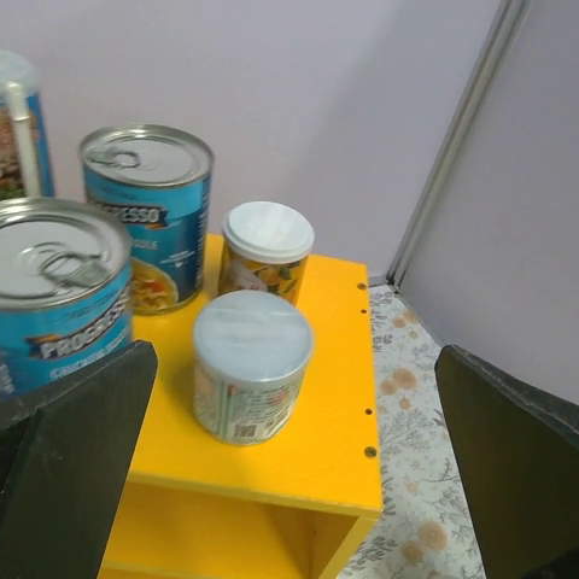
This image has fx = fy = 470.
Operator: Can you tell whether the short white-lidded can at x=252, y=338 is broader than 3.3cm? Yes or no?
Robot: yes
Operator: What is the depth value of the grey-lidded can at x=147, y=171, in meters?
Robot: 0.296m
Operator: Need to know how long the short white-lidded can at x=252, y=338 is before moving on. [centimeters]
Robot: 9.2cm
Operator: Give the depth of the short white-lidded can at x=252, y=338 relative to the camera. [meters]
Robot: 0.262m
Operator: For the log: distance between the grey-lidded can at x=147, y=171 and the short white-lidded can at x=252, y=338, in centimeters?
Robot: 12.9cm
